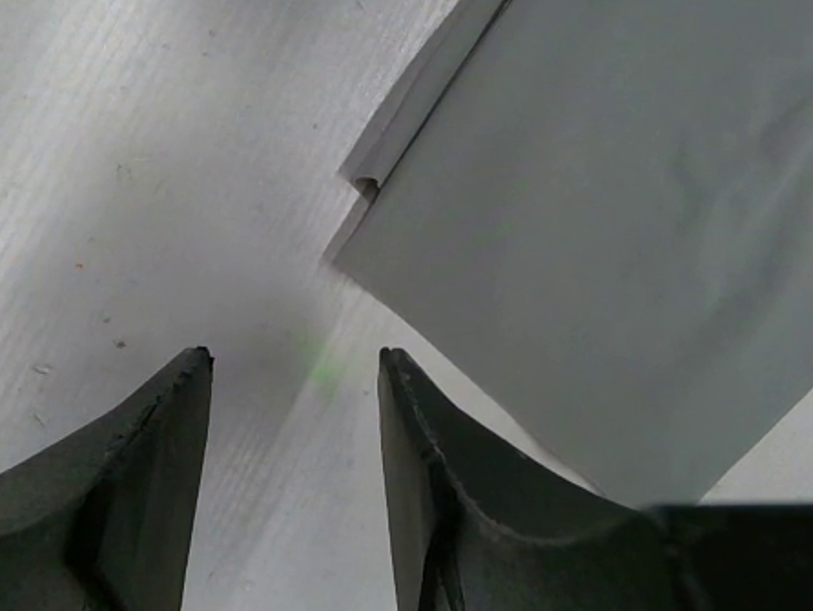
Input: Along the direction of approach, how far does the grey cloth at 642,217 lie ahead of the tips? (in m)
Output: 0.053 m.
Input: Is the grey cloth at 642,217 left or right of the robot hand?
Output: Right.
